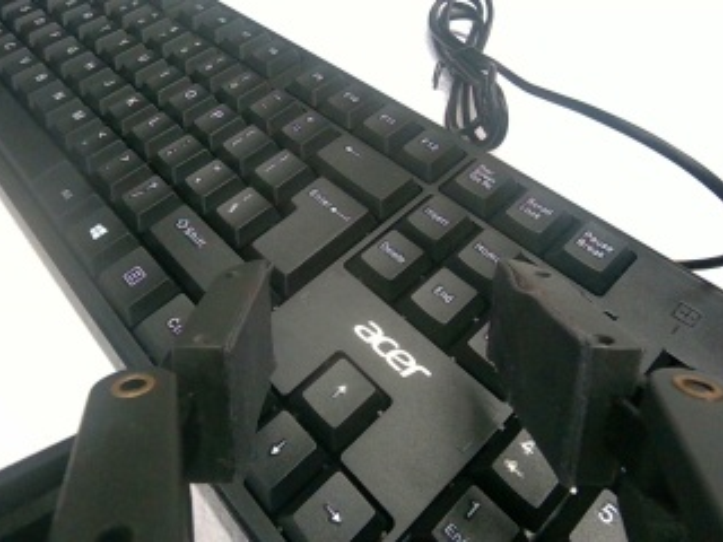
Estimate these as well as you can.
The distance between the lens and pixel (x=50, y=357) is 14.6 cm.
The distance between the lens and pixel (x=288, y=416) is 11.5 cm.
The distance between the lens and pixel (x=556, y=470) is 7.6 cm.
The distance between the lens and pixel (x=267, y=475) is 10.8 cm.
